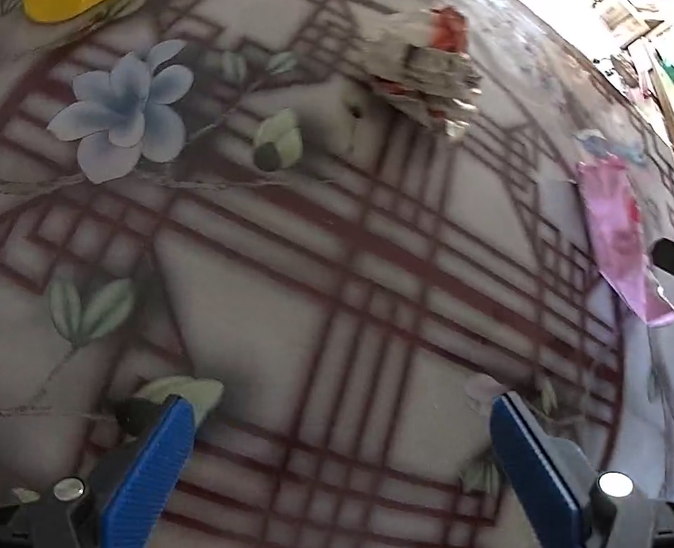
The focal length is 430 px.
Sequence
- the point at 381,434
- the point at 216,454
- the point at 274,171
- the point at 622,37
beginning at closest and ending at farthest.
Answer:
the point at 216,454
the point at 381,434
the point at 274,171
the point at 622,37

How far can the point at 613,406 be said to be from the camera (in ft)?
0.858

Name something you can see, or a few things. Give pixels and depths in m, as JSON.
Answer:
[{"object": "crumpled red-and-silver wrapper", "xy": [420, 69], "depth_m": 0.204}]

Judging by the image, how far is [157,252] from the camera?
0.555 feet

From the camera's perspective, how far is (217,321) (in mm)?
171

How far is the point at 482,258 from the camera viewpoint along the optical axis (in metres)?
0.244

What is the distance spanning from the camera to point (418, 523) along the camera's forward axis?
0.176 m

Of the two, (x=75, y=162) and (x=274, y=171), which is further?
(x=274, y=171)

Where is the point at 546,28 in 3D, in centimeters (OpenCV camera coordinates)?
(26.7, -31.7, 43.9)

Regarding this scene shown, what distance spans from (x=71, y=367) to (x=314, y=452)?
105 mm

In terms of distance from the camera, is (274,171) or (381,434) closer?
(381,434)

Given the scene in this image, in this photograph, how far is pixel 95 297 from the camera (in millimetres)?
153

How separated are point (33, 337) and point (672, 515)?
207 millimetres

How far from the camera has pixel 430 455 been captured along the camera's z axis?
0.190 metres

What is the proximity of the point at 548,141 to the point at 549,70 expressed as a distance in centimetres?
13.3

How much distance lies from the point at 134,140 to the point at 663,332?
45.9 cm

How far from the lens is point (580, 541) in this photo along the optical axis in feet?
0.197

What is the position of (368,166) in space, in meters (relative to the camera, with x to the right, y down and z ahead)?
(0.017, -0.059, 0.230)
